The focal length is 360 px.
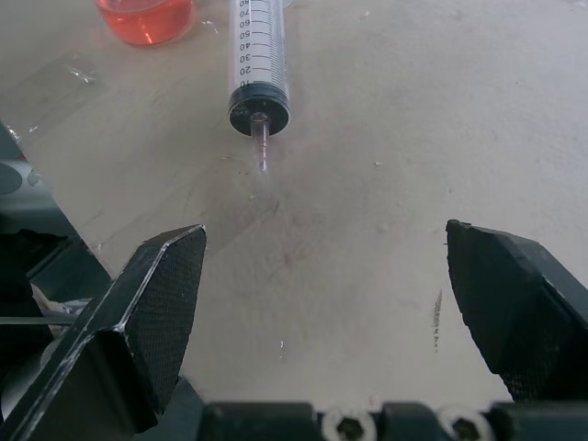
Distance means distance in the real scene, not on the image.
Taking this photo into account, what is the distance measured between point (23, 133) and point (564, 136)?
0.321 m

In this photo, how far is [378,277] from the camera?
0.567 ft

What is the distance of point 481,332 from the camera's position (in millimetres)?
82

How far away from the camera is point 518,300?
71mm

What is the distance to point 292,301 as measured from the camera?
0.556 ft

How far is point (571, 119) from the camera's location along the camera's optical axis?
0.212m

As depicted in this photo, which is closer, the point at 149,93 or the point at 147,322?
the point at 147,322

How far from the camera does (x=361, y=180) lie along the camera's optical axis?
0.197 meters

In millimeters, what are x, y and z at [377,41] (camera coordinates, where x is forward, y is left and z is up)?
(245, -60, 122)

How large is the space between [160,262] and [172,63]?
204 millimetres

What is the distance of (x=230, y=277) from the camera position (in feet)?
0.577

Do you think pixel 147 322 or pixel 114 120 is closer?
pixel 147 322

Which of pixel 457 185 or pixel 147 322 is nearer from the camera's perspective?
pixel 147 322

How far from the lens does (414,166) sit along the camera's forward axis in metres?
0.200

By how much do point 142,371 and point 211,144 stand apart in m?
0.163

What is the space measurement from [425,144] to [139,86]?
180mm

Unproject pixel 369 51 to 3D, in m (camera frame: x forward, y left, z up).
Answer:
(0.241, -0.054, 0.113)

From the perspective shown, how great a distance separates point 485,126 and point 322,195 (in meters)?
0.108

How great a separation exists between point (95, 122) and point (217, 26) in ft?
0.348

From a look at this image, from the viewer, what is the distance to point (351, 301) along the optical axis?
16.8cm

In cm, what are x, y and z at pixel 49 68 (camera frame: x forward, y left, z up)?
(24.3, 16.2, 10.4)
